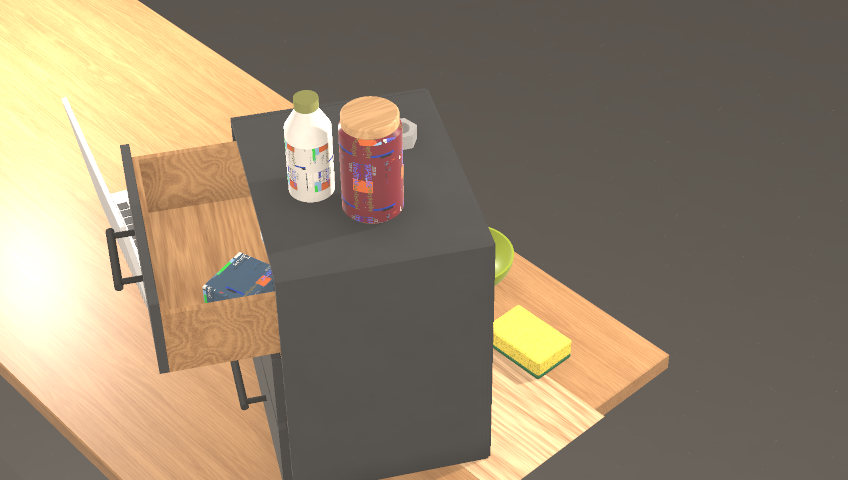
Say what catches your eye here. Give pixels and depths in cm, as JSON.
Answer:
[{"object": "sponge", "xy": [530, 342], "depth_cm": 229.0}, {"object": "bottle", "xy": [309, 149], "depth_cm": 194.5}]

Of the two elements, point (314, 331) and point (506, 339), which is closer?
point (314, 331)

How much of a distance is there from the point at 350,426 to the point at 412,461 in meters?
0.117

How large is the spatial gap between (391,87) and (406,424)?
7.479 feet

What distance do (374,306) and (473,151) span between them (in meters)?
2.151

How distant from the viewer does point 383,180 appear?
1.919m

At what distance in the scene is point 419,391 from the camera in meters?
2.058

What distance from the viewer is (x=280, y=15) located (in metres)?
4.547

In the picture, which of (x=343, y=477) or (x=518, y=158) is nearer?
(x=343, y=477)

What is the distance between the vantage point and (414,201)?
1997 mm

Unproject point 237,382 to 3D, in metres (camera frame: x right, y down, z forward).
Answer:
(-0.247, 0.189, 2.186)

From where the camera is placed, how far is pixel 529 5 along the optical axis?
4573 mm

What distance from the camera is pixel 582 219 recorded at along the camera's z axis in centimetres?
386.6

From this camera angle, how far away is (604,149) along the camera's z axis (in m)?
4.070

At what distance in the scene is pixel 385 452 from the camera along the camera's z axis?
211.4 cm

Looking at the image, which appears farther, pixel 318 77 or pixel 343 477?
pixel 318 77

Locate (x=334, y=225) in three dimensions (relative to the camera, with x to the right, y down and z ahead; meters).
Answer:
(-0.107, -0.017, 1.964)

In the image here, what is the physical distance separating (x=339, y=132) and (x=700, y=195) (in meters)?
2.164
